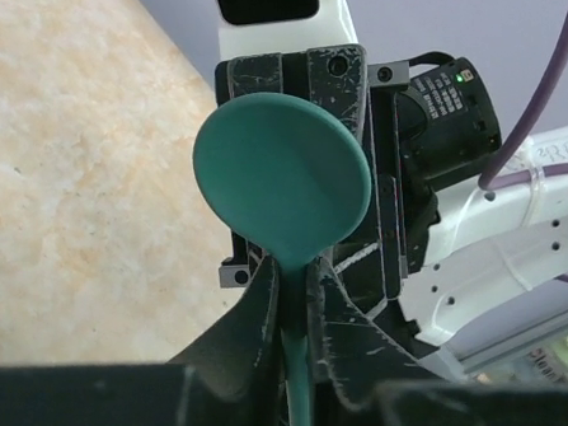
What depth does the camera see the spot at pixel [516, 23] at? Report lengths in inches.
About 27.3 in from the camera.
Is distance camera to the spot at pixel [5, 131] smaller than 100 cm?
yes
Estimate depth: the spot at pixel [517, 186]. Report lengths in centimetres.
About 35.6 cm from the camera.
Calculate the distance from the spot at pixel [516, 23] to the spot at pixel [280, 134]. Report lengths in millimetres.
roughly 682 mm
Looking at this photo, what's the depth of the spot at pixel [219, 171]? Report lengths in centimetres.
The camera is 13.1 cm from the spot at pixel [219, 171].
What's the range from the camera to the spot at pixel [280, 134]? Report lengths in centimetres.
It's about 12.4 cm away.
